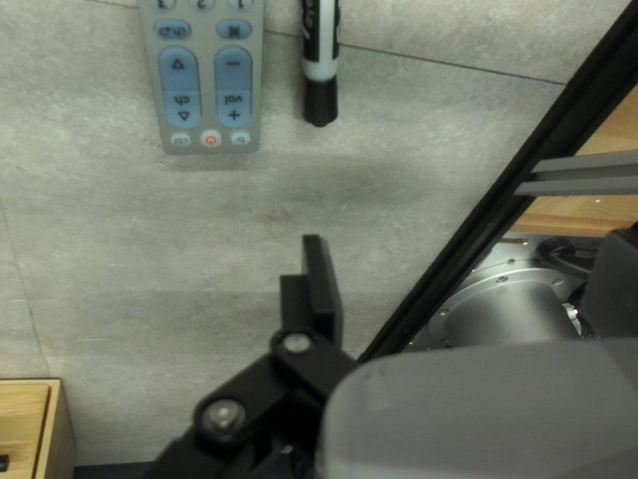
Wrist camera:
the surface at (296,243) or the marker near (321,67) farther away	the surface at (296,243)
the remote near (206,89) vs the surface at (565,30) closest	the remote near (206,89)
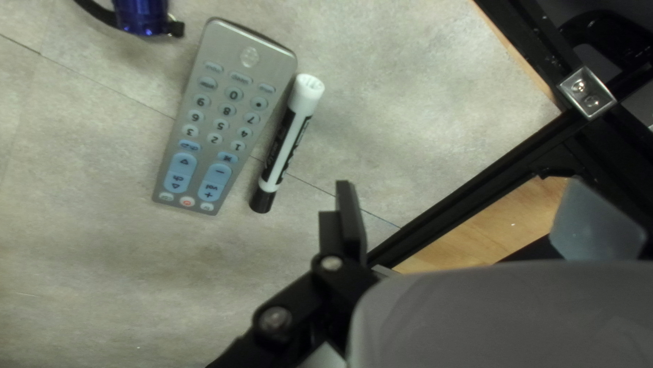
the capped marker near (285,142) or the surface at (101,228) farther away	the surface at (101,228)
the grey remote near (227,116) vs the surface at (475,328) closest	the surface at (475,328)
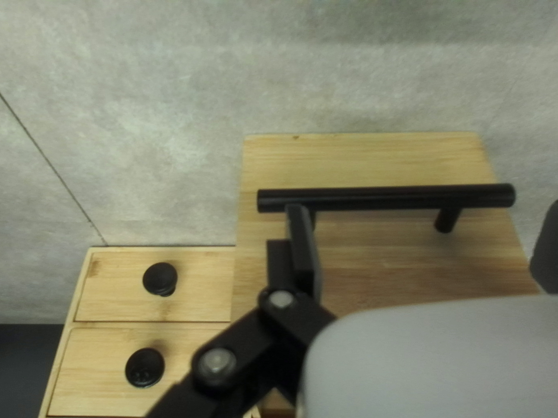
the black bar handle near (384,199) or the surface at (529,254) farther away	the surface at (529,254)
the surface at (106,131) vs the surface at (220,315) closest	the surface at (106,131)
